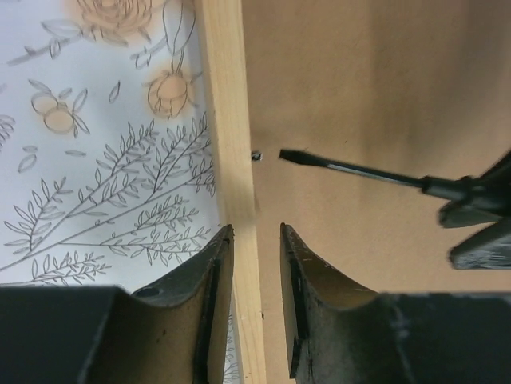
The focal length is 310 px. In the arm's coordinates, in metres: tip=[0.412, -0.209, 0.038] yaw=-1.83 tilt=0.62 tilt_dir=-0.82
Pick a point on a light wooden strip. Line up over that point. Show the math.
Light wooden strip: pixel (231, 120)
Where the gripper would land: (249, 226)
Error right in the image ~ -0.009 m
Error up in the image ~ 0.053 m
Image right, in the arm's axes = (cos(yaw), sin(yaw)) = (cos(-1.83), sin(-1.83)) = (-0.256, -0.967)
Image up, in the arm's axes = (-sin(yaw), cos(yaw)) = (0.967, -0.256)
Move = error right * image right + error up * image up = -0.009 * (-0.256, -0.967) + 0.053 * (0.967, -0.256) = (0.054, -0.005) m
Target = tip + move = (0.412, -0.209) + (0.054, -0.005) = (0.466, -0.214) m
Length of the move = sqrt(0.054**2 + (-0.005)**2) = 0.054 m
Lined up to begin with (within 0.02 m)? 0.054 >= 0.02, so no
